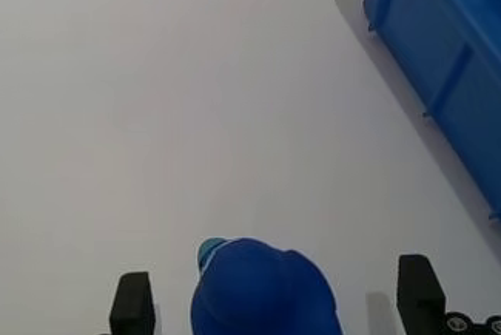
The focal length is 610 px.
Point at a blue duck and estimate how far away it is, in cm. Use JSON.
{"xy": [265, 321], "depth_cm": 16.2}
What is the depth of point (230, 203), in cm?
22.3
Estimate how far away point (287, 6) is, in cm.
27.3
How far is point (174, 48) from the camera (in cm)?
25.8
